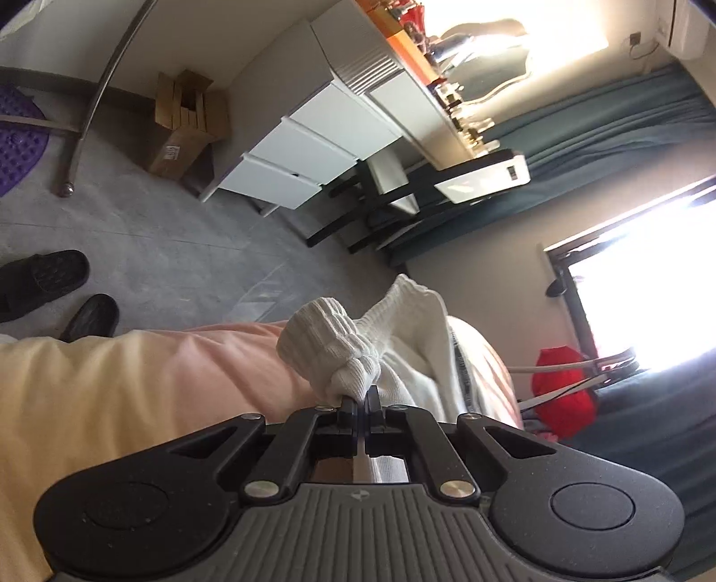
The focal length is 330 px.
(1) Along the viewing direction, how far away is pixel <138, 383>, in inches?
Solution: 7.3
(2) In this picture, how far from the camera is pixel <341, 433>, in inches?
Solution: 3.8
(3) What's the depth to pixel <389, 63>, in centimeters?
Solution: 65.9
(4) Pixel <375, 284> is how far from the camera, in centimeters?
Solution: 175.8
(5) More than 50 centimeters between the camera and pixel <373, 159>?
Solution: Yep
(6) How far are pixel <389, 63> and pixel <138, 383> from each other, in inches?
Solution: 33.1
